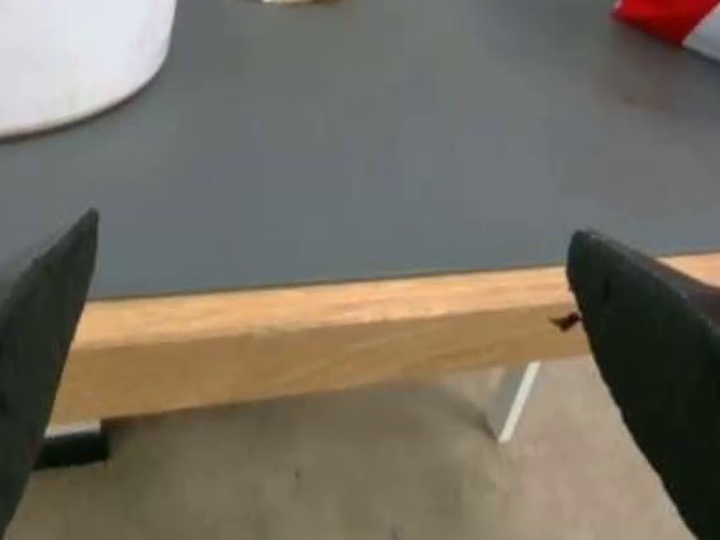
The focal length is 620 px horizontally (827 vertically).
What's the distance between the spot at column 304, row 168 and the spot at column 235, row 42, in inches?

about 4.3 in

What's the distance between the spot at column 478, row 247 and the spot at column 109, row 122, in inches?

about 6.0 in

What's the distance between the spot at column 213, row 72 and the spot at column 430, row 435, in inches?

about 42.6 in

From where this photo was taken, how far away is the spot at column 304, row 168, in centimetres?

about 25.1 cm

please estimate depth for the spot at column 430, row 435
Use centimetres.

about 130.3 cm

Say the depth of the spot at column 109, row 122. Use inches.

about 9.5 in

